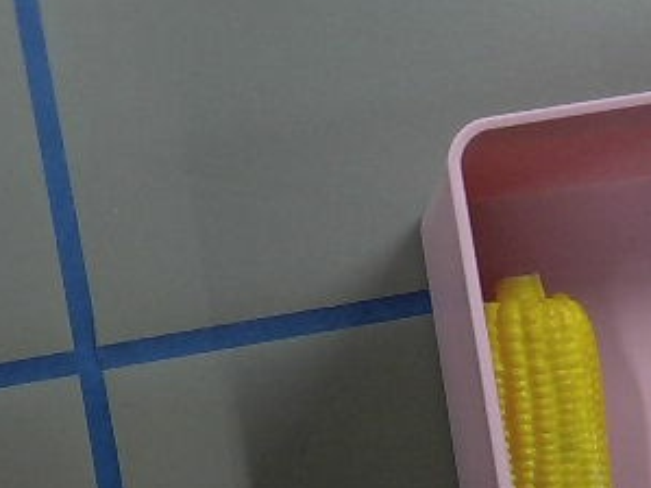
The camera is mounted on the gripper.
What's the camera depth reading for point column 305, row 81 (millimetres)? 421 millimeters.
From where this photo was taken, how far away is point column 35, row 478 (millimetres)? 390 millimeters.
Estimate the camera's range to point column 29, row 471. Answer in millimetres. 391 millimeters.
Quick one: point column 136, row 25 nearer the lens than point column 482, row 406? No.
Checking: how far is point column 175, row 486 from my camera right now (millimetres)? 395 millimeters.
